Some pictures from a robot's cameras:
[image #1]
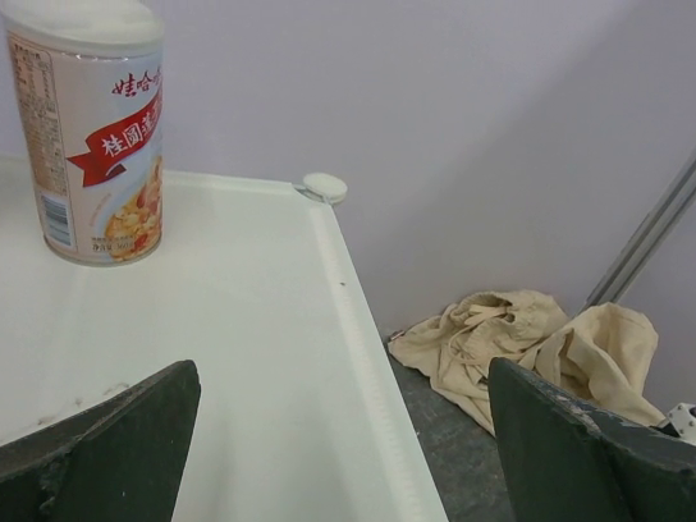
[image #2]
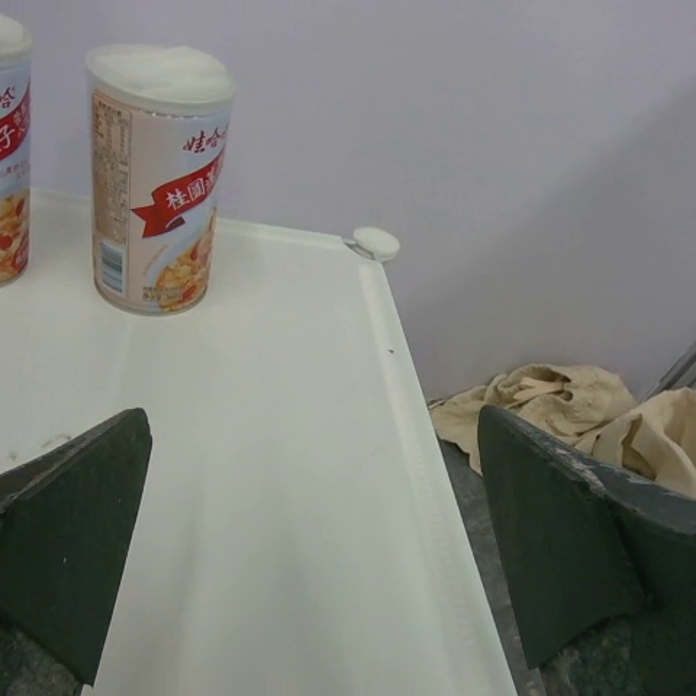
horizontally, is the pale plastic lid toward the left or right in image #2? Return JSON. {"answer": "left"}
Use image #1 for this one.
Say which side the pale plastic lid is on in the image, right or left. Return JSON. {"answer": "left"}
